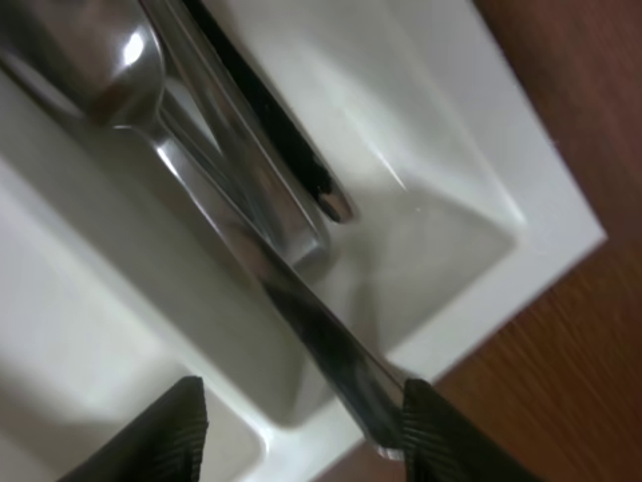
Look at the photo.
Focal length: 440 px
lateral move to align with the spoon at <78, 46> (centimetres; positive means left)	6
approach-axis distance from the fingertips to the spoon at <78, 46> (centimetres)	6
